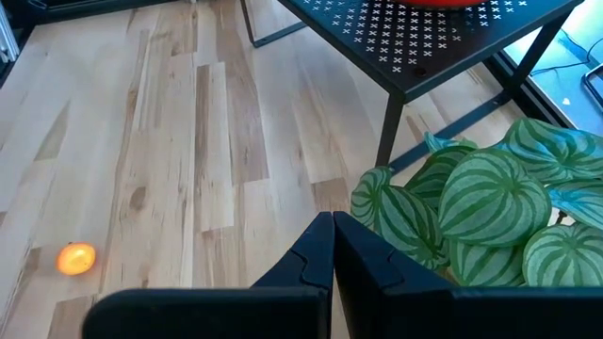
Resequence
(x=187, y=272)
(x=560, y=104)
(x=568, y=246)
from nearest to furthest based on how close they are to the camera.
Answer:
(x=568, y=246), (x=187, y=272), (x=560, y=104)

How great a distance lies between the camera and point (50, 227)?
0.338 metres

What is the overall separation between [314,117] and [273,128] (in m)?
0.055

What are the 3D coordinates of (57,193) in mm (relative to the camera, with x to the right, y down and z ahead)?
(-300, 29, 363)

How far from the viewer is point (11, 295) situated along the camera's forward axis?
0.300 m

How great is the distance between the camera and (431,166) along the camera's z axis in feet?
0.758

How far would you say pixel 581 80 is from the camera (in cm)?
153.0

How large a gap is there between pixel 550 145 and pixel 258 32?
457mm

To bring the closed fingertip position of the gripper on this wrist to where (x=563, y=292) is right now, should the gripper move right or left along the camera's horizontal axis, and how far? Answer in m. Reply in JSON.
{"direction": "right", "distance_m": 0.019}

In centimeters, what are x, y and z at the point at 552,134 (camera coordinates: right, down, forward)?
(15.5, -2.3, 19.3)

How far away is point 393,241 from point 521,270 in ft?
0.258

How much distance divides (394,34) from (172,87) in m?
0.338

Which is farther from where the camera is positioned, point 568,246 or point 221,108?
point 221,108

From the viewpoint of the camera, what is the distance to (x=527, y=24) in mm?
254

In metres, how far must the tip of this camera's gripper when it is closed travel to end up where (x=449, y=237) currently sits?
0.113

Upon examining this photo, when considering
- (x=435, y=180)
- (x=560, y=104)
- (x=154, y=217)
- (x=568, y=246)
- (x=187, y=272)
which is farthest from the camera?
(x=560, y=104)

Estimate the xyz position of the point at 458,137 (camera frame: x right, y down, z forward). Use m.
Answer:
(0.179, -0.038, 0.363)

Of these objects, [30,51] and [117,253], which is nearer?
[117,253]

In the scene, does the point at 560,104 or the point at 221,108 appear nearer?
the point at 221,108

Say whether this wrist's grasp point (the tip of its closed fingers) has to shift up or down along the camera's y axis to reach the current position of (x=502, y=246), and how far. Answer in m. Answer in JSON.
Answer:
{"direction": "down", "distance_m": 0.025}

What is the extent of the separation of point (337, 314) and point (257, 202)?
0.140 meters

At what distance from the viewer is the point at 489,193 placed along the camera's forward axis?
0.177m

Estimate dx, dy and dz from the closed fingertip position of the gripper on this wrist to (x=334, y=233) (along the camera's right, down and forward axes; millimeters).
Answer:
(-3, -1, -23)

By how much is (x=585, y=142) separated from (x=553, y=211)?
4.4 centimetres

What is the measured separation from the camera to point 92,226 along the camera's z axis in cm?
33.5

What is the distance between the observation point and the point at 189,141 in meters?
0.392

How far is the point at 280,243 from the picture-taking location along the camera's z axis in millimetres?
309
